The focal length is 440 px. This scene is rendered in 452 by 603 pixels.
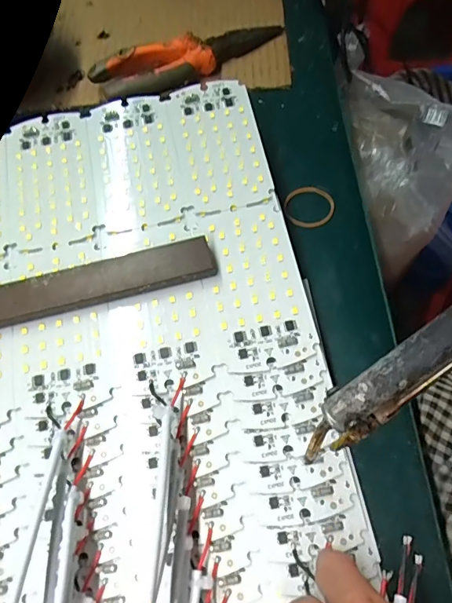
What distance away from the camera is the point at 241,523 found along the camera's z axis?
0.20 meters

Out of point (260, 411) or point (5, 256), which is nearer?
point (260, 411)

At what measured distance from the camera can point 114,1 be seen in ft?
1.29

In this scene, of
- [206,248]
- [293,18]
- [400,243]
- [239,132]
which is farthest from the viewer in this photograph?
[400,243]

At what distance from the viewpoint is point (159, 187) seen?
25.1 centimetres

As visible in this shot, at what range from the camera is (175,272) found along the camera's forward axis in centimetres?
22.1

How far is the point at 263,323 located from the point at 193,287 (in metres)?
0.04

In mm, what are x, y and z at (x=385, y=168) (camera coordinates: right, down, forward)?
(180, -150, 501)

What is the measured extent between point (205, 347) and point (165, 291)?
0.04 meters

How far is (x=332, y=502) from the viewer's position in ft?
0.65

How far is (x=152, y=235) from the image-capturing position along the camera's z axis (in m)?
0.24

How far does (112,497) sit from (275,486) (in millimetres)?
74

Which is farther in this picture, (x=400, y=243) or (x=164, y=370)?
(x=400, y=243)

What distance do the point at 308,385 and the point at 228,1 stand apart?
34.5 centimetres

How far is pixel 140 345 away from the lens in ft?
0.72

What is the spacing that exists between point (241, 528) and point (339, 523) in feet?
0.14

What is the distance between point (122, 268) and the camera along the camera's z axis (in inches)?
8.73

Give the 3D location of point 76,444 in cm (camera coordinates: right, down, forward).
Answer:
(-7.0, 6.7, 20.7)

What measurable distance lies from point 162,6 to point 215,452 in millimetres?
377

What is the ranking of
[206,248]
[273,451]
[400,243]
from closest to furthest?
[273,451] < [206,248] < [400,243]

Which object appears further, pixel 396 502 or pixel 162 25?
pixel 162 25

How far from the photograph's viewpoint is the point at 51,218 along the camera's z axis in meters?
0.25

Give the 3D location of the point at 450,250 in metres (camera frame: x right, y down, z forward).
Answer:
(0.256, -0.059, 0.505)
